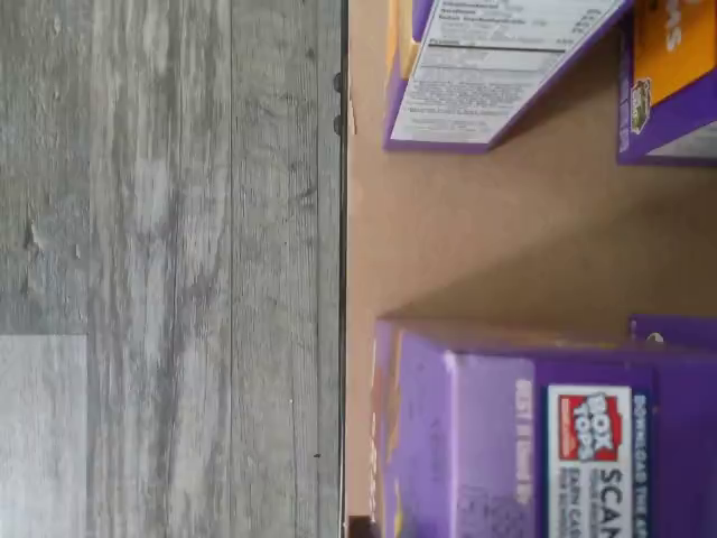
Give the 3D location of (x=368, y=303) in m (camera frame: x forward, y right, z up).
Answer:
(0.303, 0.000, -0.010)

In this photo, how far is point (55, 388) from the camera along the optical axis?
1.190ft

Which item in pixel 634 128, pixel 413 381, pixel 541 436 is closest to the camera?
pixel 541 436

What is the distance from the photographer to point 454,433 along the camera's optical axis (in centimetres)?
10.3

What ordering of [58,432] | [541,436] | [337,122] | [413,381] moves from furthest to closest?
[58,432]
[337,122]
[413,381]
[541,436]

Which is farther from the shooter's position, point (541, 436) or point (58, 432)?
point (58, 432)

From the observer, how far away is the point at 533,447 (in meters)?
0.102

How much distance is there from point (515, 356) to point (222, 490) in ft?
0.981

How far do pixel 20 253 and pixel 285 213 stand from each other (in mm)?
142

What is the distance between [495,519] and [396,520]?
0.066 metres

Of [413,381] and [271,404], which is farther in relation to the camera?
[271,404]

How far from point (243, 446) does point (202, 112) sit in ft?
0.600

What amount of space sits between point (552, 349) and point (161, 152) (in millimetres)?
305

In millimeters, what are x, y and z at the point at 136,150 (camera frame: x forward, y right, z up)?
(368, -126, 71)

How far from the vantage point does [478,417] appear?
10.3 cm

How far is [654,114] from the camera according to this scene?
0.883 feet

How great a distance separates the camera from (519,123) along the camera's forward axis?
0.306m

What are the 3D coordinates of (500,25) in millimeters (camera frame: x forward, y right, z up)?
(163, 32, 61)

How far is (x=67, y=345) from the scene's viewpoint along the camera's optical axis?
363 mm

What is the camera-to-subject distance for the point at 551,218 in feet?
1.003

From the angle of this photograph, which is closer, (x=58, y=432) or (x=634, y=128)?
(x=634, y=128)

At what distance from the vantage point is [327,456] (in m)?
0.369
